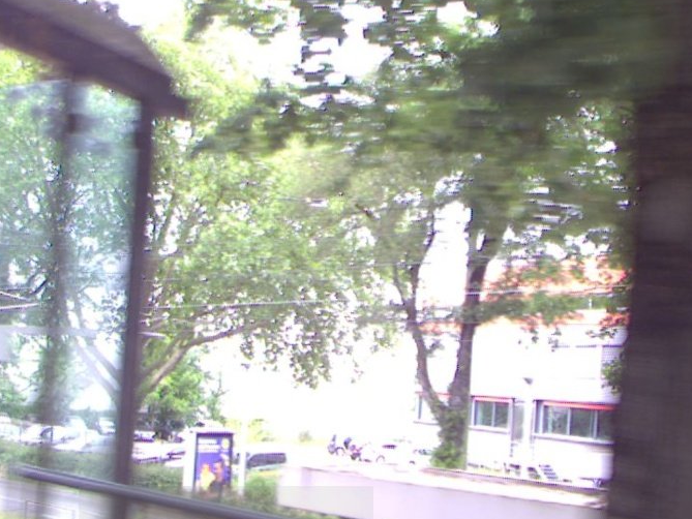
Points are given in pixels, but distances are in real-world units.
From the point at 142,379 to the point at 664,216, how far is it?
2.02 metres

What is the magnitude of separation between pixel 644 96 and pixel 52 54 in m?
2.08

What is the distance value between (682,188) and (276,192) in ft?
103

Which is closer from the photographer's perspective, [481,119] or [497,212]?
[481,119]

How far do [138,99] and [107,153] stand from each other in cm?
903

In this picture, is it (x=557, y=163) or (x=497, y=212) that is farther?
(x=497, y=212)

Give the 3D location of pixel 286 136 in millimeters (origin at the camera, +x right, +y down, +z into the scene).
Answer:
(-524, -1002, 8934)

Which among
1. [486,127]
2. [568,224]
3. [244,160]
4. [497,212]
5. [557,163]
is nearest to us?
[486,127]

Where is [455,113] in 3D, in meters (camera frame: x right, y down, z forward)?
(0.29, -0.37, 2.82)

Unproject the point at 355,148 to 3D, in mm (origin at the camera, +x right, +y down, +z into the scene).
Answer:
(76, -965, 9504)

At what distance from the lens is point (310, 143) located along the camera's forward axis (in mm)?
8924

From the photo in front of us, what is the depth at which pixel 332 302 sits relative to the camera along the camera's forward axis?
39.6m

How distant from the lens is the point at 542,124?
302cm

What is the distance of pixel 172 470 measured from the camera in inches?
1441

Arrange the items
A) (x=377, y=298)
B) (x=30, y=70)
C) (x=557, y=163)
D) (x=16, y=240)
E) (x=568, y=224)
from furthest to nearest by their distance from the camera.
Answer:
(x=16, y=240), (x=377, y=298), (x=568, y=224), (x=30, y=70), (x=557, y=163)

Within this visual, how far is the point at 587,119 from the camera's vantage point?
10.9 feet

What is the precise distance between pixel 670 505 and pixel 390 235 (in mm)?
24784

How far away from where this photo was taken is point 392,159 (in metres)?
9.73

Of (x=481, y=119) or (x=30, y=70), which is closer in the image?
(x=481, y=119)

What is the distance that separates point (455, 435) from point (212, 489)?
872 cm

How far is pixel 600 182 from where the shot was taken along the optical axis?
7779 millimetres

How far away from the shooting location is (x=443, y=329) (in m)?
31.7

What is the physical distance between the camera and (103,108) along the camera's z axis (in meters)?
4.01
